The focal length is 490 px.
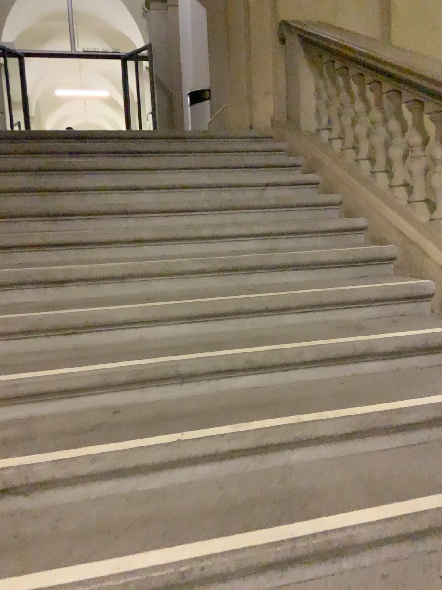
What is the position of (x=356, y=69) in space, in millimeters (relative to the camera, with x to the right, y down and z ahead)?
(869, -1391, 3113)

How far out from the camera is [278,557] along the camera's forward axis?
1.27m

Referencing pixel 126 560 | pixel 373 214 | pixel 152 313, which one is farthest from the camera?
pixel 373 214

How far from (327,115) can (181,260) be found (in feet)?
6.23

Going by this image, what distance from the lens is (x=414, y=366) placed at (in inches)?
78.4

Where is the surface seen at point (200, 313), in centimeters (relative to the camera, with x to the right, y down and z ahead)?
(-9, 11, 215)

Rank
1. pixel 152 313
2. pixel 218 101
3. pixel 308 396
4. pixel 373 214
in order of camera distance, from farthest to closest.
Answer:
pixel 218 101 > pixel 373 214 > pixel 152 313 > pixel 308 396

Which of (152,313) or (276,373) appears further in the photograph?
(152,313)

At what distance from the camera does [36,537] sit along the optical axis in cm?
129

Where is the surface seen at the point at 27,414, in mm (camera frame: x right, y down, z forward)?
(-646, 424, 1646)

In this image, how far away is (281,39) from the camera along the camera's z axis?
13.5ft

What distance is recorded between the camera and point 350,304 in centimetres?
235

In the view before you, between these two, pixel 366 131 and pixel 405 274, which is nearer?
pixel 405 274

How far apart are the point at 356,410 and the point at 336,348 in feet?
1.21

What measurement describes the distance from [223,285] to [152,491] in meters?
1.08

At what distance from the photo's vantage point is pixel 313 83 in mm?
3773

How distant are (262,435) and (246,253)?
1250mm

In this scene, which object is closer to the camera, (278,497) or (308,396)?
(278,497)

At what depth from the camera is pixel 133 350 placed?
1.94m

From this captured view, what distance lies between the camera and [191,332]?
205 centimetres

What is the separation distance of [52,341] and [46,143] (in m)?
2.29

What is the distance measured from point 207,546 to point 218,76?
4.15 meters

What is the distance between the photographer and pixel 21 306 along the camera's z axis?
2.12 m
